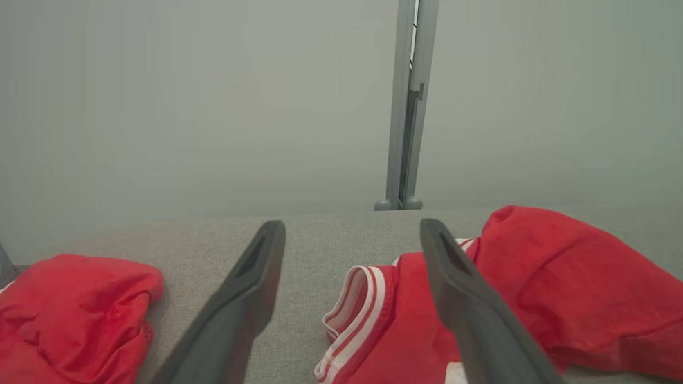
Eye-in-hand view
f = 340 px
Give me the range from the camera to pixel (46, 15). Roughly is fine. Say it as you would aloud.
sixty-two centimetres
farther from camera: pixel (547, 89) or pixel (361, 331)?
pixel (547, 89)
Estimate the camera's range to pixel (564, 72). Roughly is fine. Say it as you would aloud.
sixty-eight centimetres
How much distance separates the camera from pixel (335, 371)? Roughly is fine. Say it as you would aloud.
twenty-three centimetres
